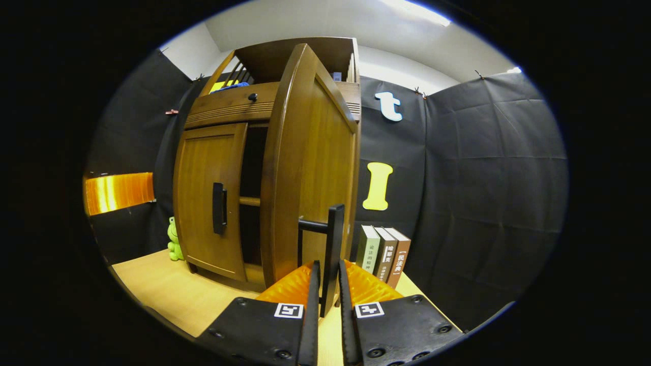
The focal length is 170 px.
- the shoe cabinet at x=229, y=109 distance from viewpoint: 23 cm.
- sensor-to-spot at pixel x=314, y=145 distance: 16 cm.
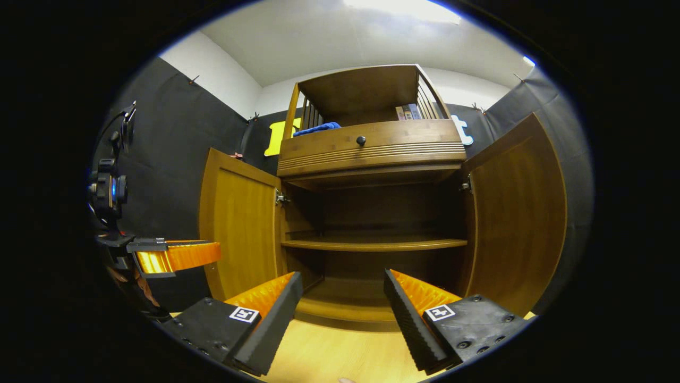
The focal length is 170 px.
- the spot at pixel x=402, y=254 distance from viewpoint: 49 cm.
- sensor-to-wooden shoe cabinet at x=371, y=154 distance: 28 cm.
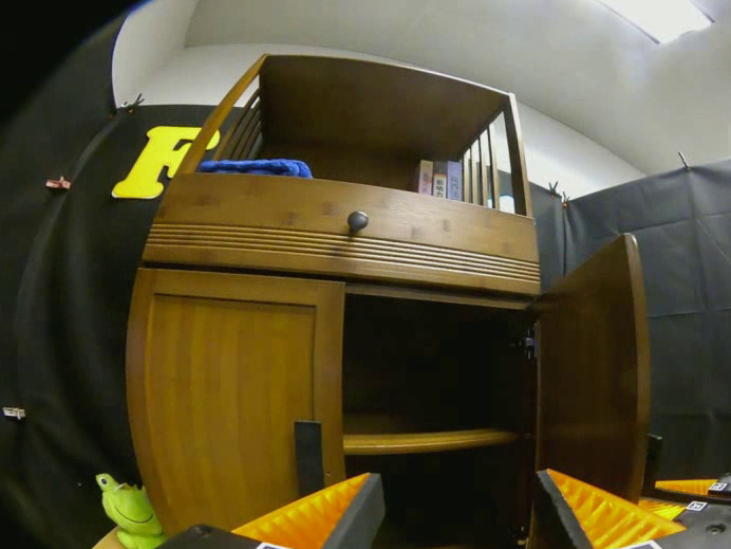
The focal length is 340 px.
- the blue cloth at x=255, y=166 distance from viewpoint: 49 cm.
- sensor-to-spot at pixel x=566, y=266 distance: 131 cm.
